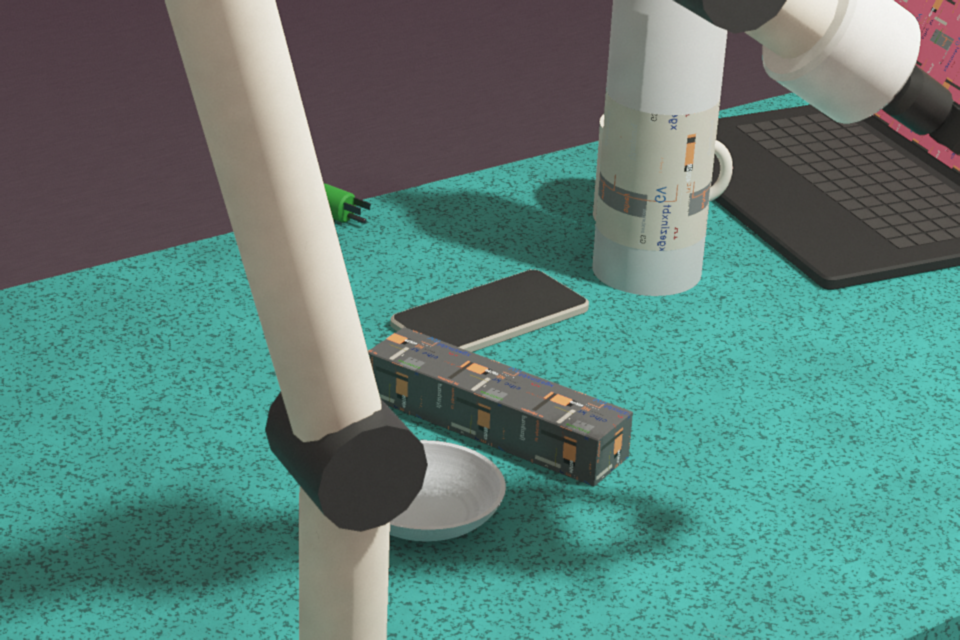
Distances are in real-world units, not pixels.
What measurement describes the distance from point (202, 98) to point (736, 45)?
328.2cm

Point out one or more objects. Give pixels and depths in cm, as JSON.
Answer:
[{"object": "phone", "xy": [494, 311], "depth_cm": 161.5}, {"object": "charger", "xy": [345, 205], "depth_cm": 174.2}]

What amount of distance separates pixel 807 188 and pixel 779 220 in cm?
7.4

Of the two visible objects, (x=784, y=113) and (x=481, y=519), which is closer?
(x=481, y=519)

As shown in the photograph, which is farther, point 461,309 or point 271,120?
point 461,309

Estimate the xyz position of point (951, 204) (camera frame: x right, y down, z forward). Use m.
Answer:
(0.405, -0.099, 1.812)

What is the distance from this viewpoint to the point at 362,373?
1.07 meters

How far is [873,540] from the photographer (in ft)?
4.53

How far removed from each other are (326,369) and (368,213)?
28.90 inches

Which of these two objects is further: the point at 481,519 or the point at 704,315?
the point at 704,315

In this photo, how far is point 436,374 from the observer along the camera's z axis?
1.47 m

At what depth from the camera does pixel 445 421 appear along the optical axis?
1.48 meters

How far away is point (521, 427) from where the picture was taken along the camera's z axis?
56.57 inches

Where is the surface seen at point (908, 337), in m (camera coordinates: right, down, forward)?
(0.330, 0.013, 1.625)

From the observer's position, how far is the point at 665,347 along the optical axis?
159.4 cm

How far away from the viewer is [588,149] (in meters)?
1.91

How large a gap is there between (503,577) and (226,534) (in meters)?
0.18

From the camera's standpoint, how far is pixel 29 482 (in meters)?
1.40
